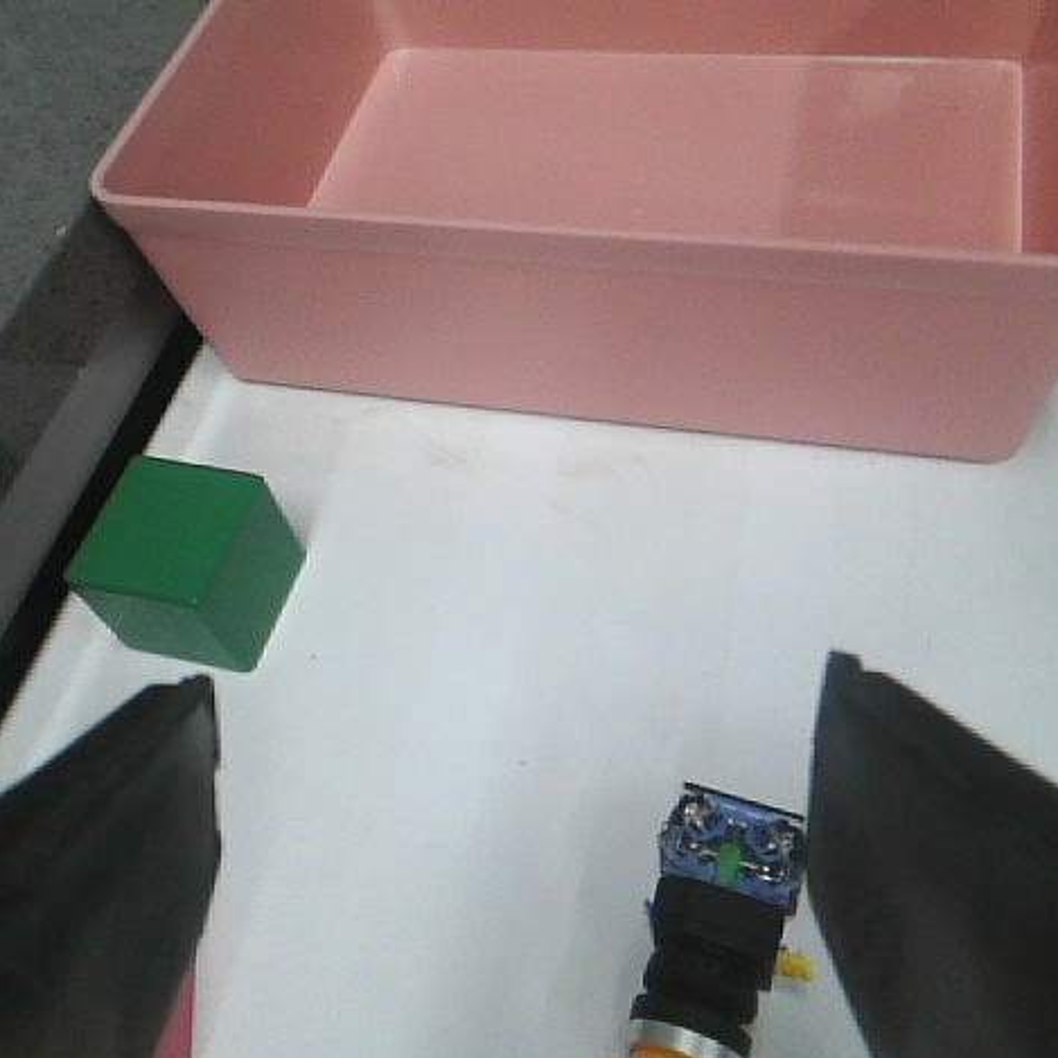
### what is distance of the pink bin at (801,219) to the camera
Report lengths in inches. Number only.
17.2

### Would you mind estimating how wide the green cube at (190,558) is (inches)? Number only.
2.5

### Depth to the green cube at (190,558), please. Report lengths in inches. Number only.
13.0

